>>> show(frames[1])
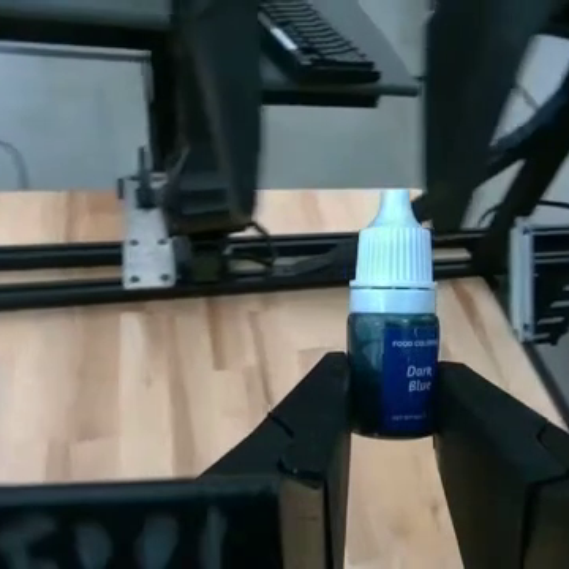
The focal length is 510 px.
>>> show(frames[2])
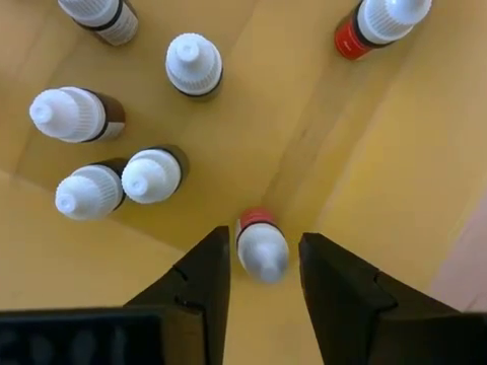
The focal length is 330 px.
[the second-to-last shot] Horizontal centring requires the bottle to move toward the left.
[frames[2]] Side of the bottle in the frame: left.
